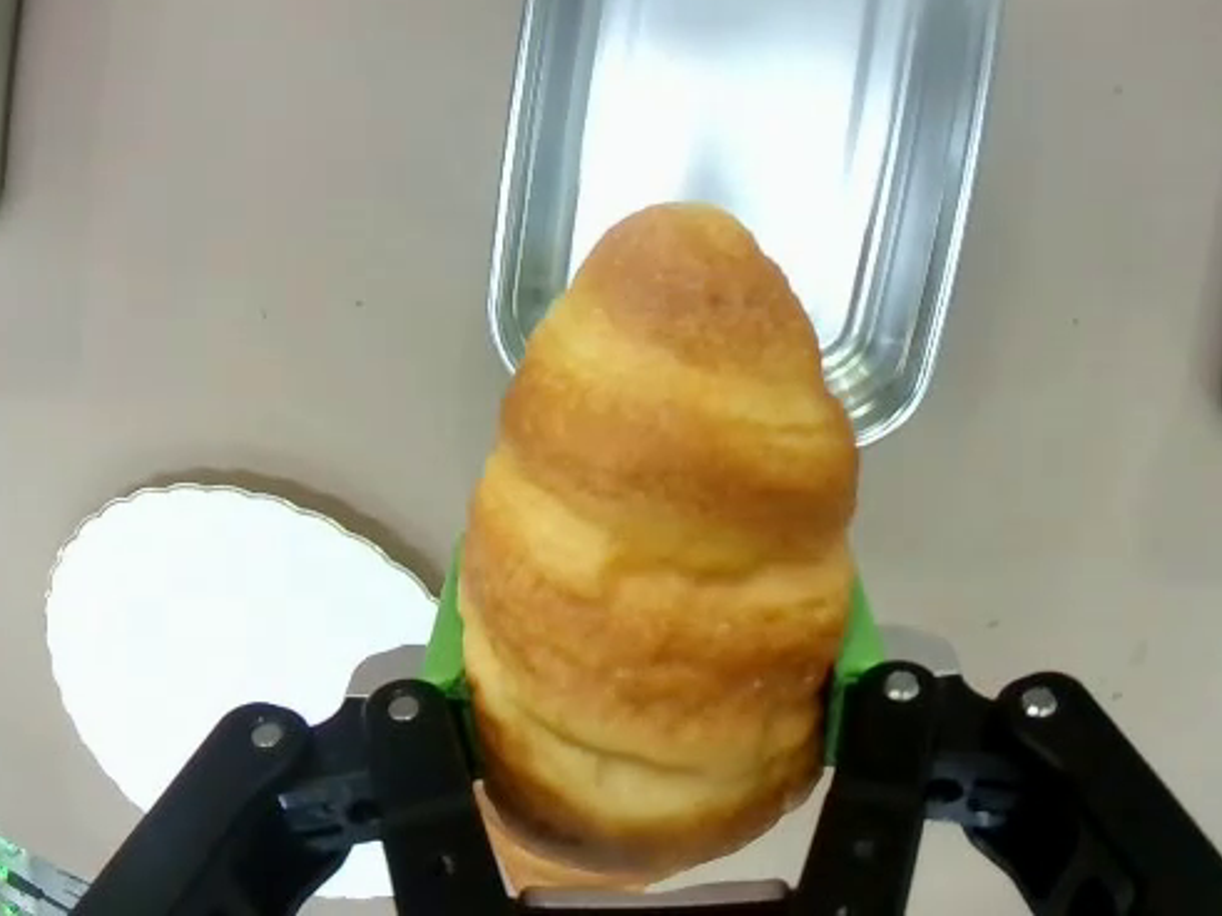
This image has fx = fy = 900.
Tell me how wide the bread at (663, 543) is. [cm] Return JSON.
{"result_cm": 4.6}
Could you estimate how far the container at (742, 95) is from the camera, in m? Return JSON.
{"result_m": 0.282}
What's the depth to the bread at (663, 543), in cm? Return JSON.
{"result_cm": 9.9}
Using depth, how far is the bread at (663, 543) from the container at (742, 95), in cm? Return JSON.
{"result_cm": 21.4}
